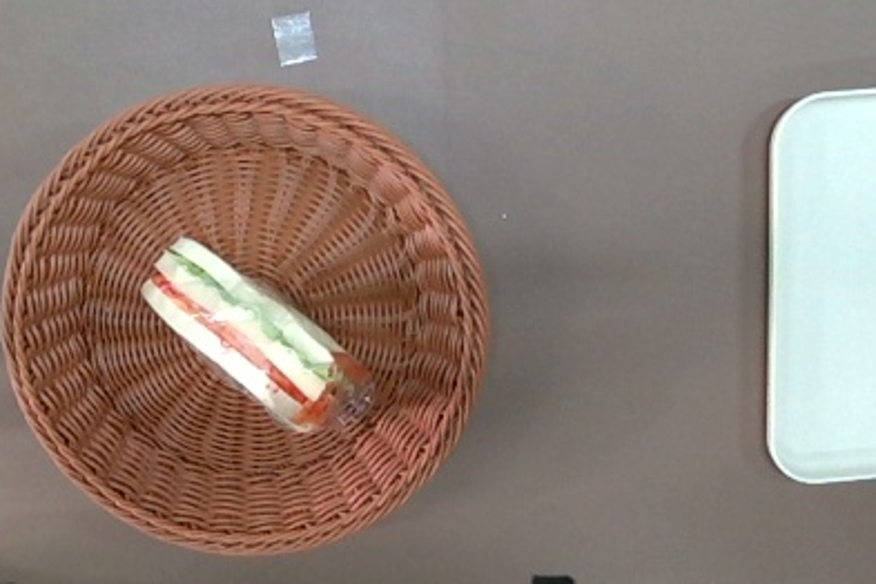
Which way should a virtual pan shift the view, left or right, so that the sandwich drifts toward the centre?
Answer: Left
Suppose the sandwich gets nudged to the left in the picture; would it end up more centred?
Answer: No
